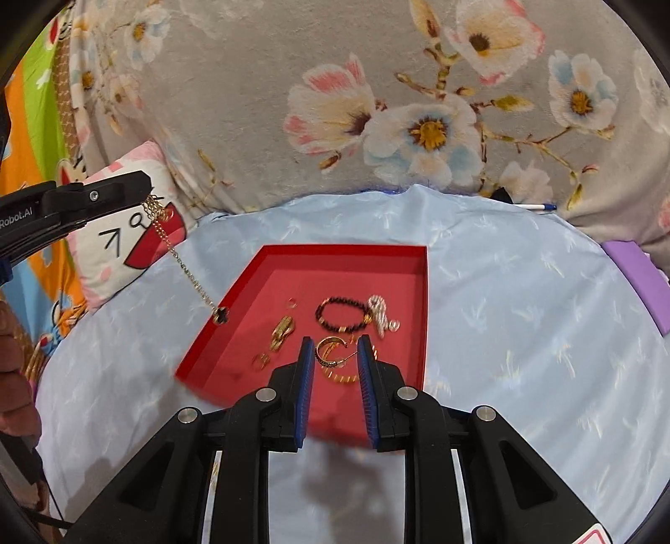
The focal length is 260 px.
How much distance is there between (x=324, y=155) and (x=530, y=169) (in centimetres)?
40.4

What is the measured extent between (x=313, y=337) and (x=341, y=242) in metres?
0.18

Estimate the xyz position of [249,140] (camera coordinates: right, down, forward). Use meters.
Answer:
(-0.177, -0.288, 0.452)

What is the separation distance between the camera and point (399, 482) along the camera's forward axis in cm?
16.4

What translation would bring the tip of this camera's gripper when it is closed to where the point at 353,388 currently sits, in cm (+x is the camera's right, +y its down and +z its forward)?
(1.6, 7.0, 11.5)

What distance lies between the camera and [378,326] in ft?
0.95

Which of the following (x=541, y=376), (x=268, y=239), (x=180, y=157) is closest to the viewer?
(x=541, y=376)

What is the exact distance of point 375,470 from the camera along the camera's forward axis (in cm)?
17.6

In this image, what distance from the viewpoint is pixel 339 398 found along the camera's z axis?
0.780 feet

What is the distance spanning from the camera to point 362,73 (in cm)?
31.3

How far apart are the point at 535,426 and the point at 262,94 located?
61.1 cm

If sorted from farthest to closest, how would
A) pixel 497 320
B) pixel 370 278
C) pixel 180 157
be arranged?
pixel 180 157 > pixel 370 278 > pixel 497 320

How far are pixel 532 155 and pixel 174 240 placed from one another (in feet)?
2.56

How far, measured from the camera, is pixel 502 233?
1.127ft

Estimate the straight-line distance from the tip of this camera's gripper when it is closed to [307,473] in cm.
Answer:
14.5

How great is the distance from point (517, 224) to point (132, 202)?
1.570 feet

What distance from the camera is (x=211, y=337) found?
28.1 centimetres

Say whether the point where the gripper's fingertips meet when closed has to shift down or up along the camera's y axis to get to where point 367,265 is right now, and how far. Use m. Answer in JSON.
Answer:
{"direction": "up", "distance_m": 0.059}

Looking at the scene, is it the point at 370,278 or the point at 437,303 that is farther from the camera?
the point at 370,278

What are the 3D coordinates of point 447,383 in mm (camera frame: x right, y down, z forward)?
(110, 101, 227)

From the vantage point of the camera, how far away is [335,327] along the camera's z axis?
0.30m

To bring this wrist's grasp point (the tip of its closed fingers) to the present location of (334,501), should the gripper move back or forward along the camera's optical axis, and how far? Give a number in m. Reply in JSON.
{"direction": "forward", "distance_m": 0.029}

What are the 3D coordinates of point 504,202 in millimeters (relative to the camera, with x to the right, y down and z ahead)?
(334, -158, 421)

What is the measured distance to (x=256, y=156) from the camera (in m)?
0.48

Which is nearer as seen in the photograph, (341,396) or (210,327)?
(341,396)

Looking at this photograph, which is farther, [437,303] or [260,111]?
[260,111]

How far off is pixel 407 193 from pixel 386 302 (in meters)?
0.24
